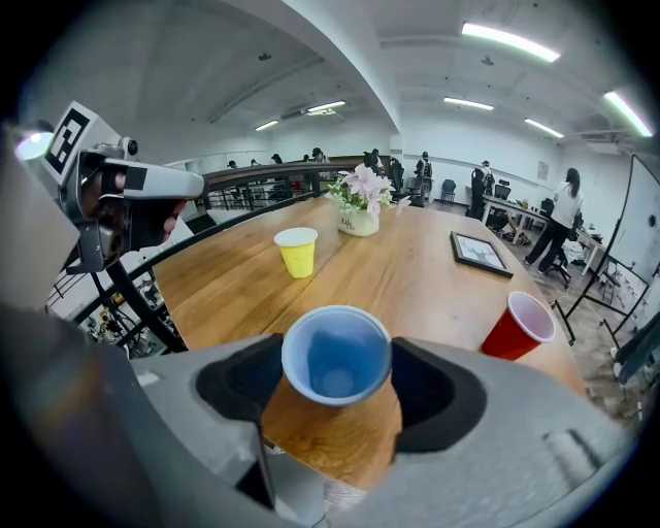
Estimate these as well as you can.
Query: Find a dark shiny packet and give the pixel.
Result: This photo doesn't show any dark shiny packet.
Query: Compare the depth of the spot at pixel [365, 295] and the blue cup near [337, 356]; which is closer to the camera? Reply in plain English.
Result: I'd say the blue cup near [337, 356].
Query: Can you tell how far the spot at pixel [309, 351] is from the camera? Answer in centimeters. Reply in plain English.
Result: It's about 10.1 centimetres away.
